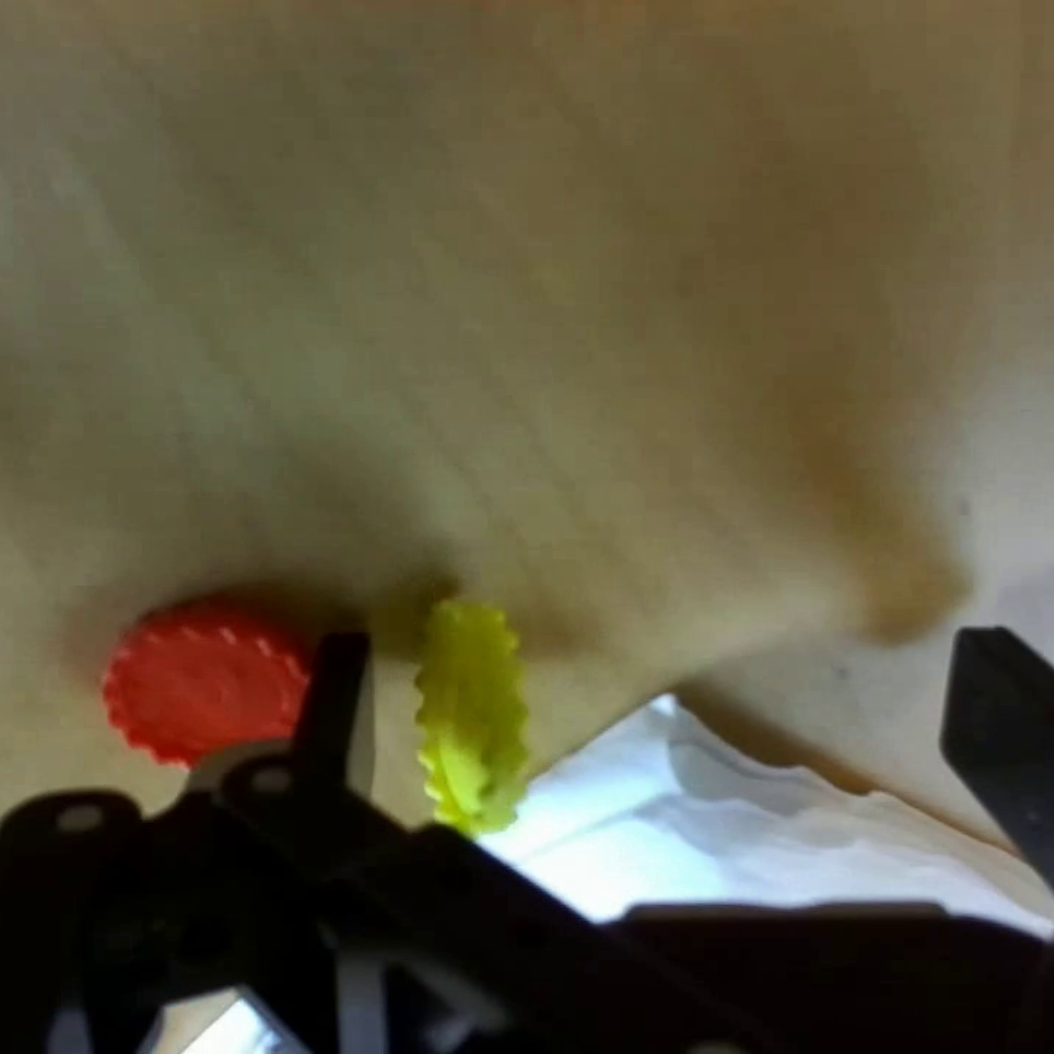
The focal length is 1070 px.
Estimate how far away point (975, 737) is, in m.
0.153
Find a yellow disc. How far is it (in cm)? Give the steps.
Location: (475, 718)
Edges: (415, 718), (527, 718)
Size in the image = 527 − 415 = 112 px
Actual size ≈ 1.6 cm
Distance from the camera = focal length × actual size / size in the image = 1070 × 1.6 / 112 = 15.3 cm
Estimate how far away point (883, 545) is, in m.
0.150
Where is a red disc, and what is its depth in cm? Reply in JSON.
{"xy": [205, 684], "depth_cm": 15.6}
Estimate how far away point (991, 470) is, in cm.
14.3
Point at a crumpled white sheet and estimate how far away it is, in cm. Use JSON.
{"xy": [766, 842], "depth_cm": 18.2}
